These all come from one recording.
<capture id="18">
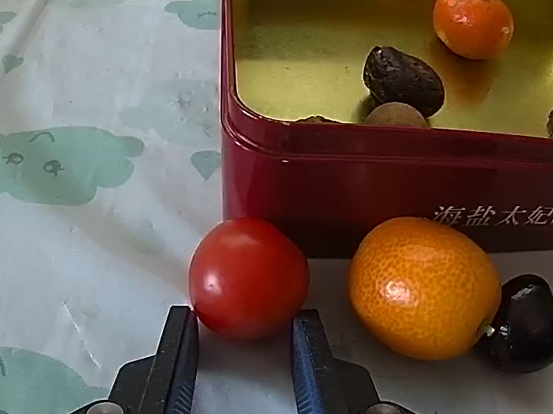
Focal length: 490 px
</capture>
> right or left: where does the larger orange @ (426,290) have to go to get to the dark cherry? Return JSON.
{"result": "right"}
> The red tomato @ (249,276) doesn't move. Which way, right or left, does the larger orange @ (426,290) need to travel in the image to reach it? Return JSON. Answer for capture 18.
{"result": "left"}
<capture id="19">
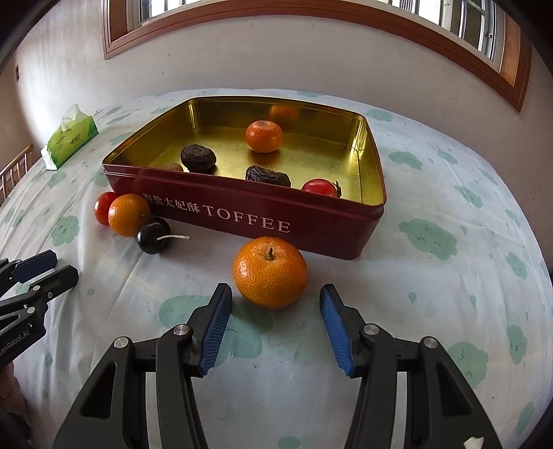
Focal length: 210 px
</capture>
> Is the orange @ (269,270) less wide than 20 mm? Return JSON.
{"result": false}
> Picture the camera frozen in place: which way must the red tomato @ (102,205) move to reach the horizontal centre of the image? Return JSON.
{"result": "right"}
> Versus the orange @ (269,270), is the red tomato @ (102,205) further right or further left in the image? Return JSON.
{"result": "left"}
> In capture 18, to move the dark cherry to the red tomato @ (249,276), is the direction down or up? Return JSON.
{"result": "up"}
